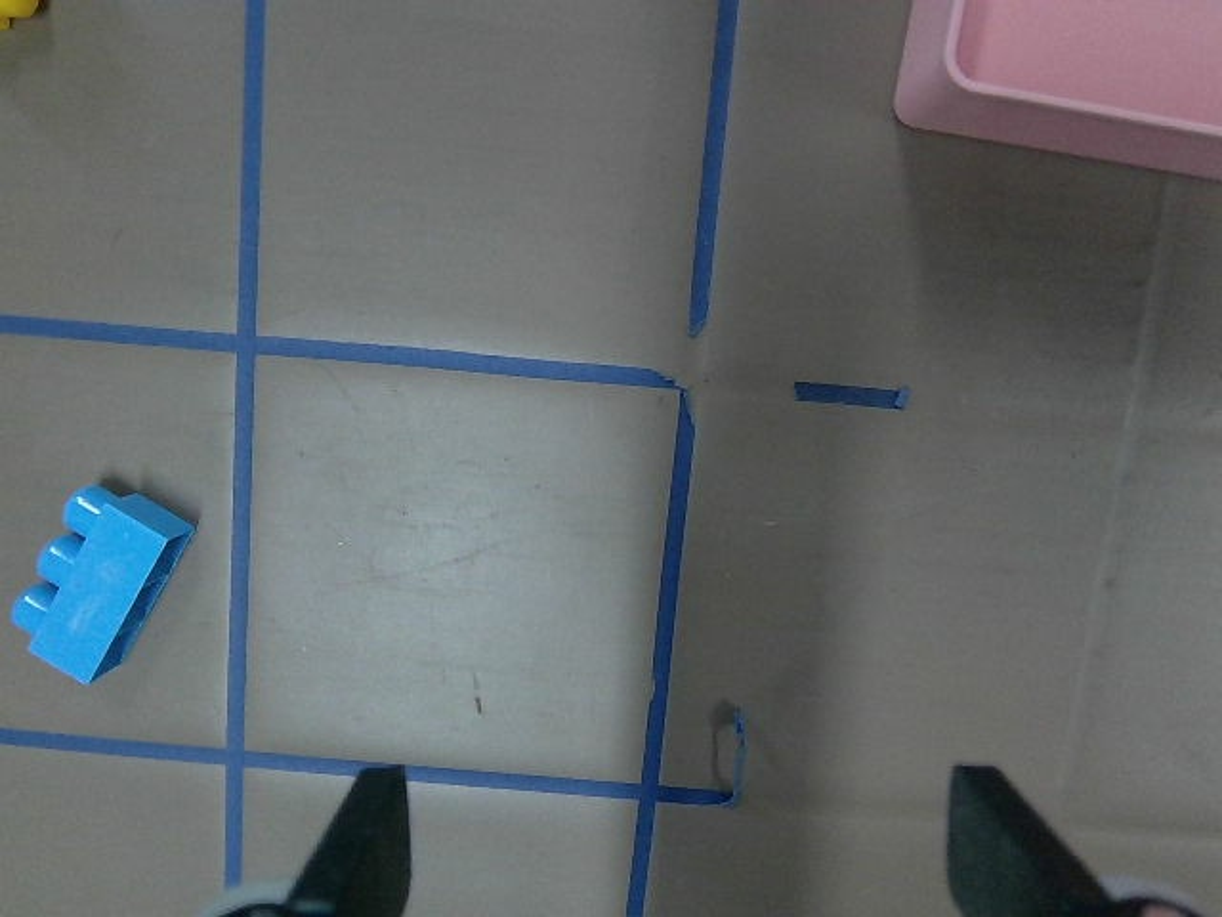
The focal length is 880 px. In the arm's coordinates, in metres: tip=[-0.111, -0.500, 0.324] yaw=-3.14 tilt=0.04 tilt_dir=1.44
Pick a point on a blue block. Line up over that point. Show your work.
Blue block: at (102, 581)
Spot straight below the gripper: (642, 479)
Offset right in the image ≈ -0.287 m
Offset up in the image ≈ -0.050 m
Image right, in the arm's axes = (cos(yaw), sin(yaw)) = (cos(-3.14), sin(-3.14)) = (-1.000, -0.002)
Image up, in the arm's axes = (-sin(yaw), cos(yaw)) = (0.002, -1.000)
Move = offset right × image right + offset up × image up = -0.287 × (-1.000, -0.002) + (-0.050) × (0.002, -1.000) = (0.287, 0.051) m
Target = tip + move = (-0.111, -0.500) + (0.287, 0.051) = (0.176, -0.449) m
Length of the move = √(0.287² + 0.051²) = 0.291 m
Lined up before moving (within 0.02 m)? 0.291 ≥ 0.02, so no
